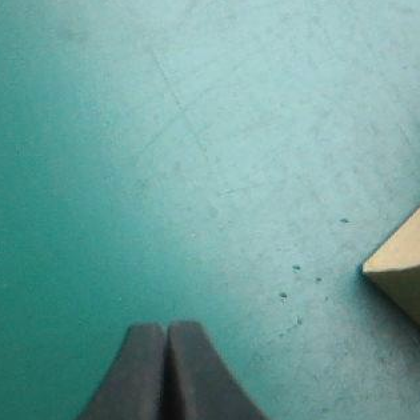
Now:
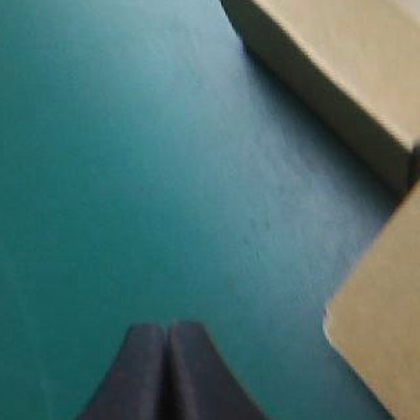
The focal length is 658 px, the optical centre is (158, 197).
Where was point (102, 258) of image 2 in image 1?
[66, 305]
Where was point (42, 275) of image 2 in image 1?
out of view
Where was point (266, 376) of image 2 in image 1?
out of view
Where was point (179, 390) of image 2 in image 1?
on the gripper
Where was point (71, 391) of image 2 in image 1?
out of view
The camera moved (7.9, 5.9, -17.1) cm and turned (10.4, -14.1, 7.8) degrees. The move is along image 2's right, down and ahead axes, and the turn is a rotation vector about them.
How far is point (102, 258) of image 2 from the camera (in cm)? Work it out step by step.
In image 1: (66, 305)
Lens distortion: small
With the camera's turn undone = (66, 305) rotated by (-10.4, 14.1, -7.8) degrees = (253, 434)
Parallax in y = 434 - 258 = 176 px
Pixels from centre = 434 - 197 = 237 px
Depth = (focal length * move down - pixels from centre * move ahead) / parallax = (658 * 5.9 - 237 * (-17.1)) / 176 = (3882.2 - (-4052.7)) / 176 = 7934.9 / 176 = 45.1 cm
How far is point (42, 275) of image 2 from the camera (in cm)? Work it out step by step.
In image 1: out of view, so can't triangulate
Estimated depth ~ 46.1 cm
